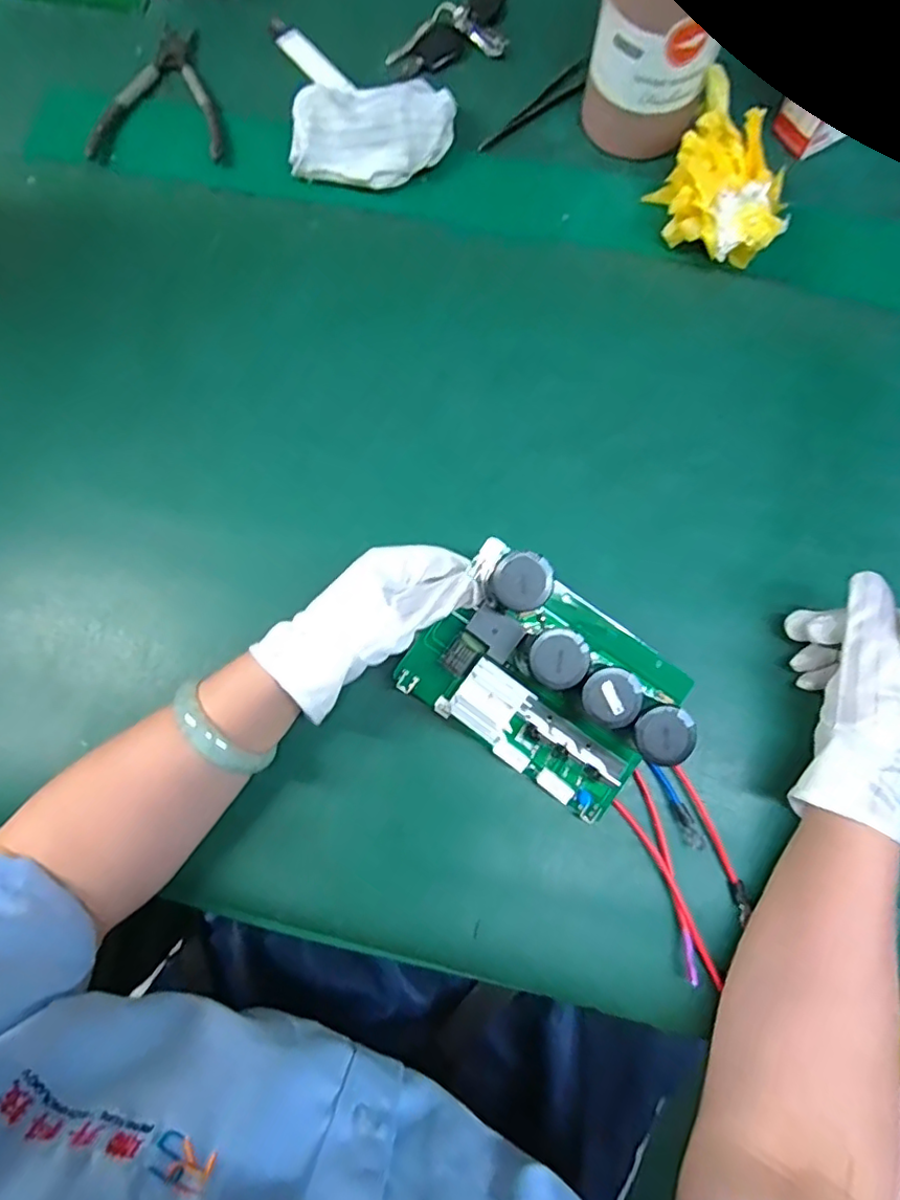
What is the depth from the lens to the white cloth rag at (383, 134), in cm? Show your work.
Edges: (290, 141), (454, 131)
True span across the line of sight ≈ 13.0 cm
Span in pixels = √((454 − 290)² + (141 − 131)²) = 164 px
Focal length ≈ 610 px
Distance from the camera = focal length × true span ÷ span in pixels = 610 × 13.0 ÷ 164 = 48.4 cm
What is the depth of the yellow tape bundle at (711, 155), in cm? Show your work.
Edges: (715, 64), (743, 268)
True span across the line of sight ≈ 15.3 cm
Span in pixels = √((743 − 715)² + (268 − 64)²) = 206 px
Distance from the camera = focal length × true span ÷ span in pixels = 610 × 15.3 ÷ 206 = 45.3 cm
